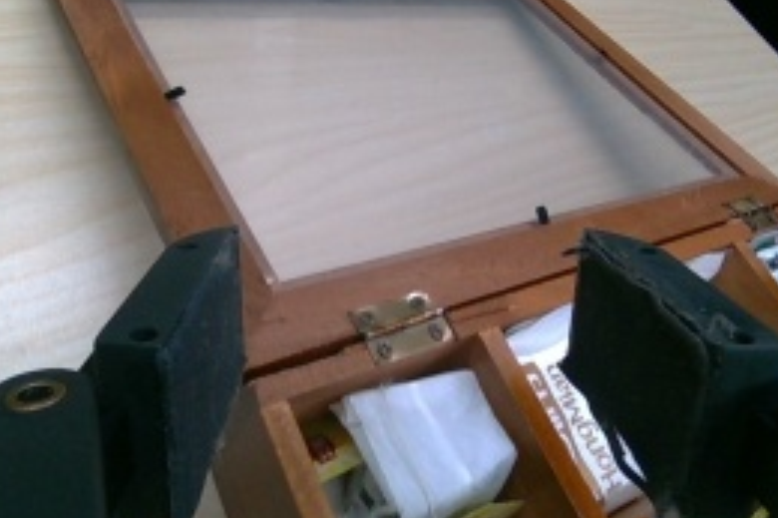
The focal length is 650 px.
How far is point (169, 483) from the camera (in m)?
0.072
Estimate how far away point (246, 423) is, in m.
0.143
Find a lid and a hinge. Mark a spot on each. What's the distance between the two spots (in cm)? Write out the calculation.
Lid: at (381, 109), depth ~ 28.0 cm
Hinge: at (402, 324), depth ~ 16.1 cm
Difference in the image plane ~ 7.8 cm
Depth difference = 28.0 - 16.1 = 11.9 cm
Straight-line distance = sqrt(difference in the image plane**2 + depth difference**2) = sqrt(7.8**2 + 11.9**2) = 14.2 cm
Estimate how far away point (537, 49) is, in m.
0.358
